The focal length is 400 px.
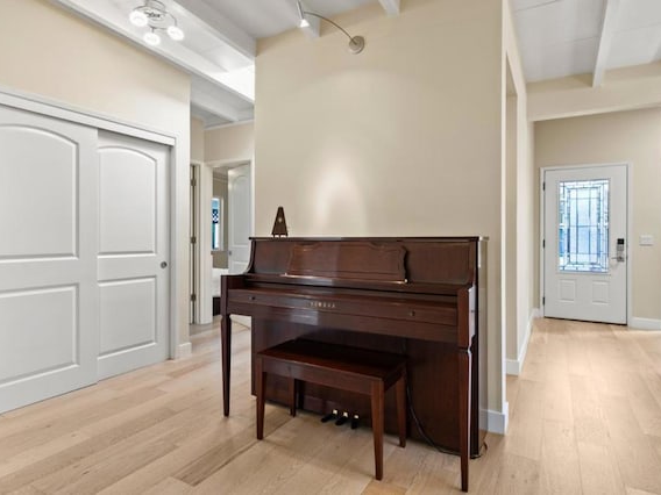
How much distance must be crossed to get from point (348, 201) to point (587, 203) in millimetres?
4197

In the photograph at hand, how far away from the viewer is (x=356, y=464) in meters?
2.01

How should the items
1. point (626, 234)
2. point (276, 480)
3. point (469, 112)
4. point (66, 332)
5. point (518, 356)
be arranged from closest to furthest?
1. point (276, 480)
2. point (469, 112)
3. point (66, 332)
4. point (518, 356)
5. point (626, 234)

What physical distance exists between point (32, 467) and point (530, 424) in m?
2.75

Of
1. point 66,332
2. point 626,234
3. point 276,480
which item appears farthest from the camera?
point 626,234

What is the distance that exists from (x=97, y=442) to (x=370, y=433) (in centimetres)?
153

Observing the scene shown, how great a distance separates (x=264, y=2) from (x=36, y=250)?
7.52ft

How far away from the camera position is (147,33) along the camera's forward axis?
307cm

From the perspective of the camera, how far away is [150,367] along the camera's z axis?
11.3 ft

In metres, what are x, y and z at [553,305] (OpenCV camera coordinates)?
(3.08, 0.80, 5.59)

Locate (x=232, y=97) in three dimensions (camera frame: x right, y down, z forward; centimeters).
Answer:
(-113, -173, 455)

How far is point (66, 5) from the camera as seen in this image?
8.82ft

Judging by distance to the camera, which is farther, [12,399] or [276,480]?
[12,399]

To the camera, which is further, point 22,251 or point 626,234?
point 626,234

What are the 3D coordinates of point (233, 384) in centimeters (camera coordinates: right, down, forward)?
(-76, 106, 308)

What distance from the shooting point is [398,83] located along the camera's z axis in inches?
102

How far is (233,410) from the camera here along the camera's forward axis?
261cm

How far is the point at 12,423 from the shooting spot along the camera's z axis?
2390mm

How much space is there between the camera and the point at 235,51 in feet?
11.5

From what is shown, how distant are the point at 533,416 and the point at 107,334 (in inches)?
125

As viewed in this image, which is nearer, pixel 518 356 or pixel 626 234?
pixel 518 356

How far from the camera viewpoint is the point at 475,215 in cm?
236

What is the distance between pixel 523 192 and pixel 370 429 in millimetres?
2745
